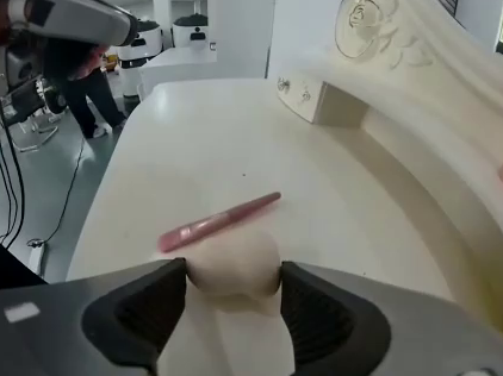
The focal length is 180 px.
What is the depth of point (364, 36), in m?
0.224
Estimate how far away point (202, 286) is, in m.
0.091
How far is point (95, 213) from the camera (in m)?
0.147
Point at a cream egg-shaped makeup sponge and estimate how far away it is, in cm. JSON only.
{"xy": [233, 263], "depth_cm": 8.9}
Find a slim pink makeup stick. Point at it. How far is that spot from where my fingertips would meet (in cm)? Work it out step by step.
Where the fingertips would meet: at (220, 259), depth ~ 10.7 cm
Slim pink makeup stick: at (218, 223), depth ~ 14.1 cm
Forward = object depth - fingertip depth = 14.1 - 10.7 = 3.4 cm
Right of the fingertips ~ -0.3 cm
Down from the fingertips ~ -1.4 cm
Distance = sqrt(forward**2 + right**2 + down**2) = sqrt(3.4**2 + (-0.3)**2 + (-1.4)**2) = 3.7 cm
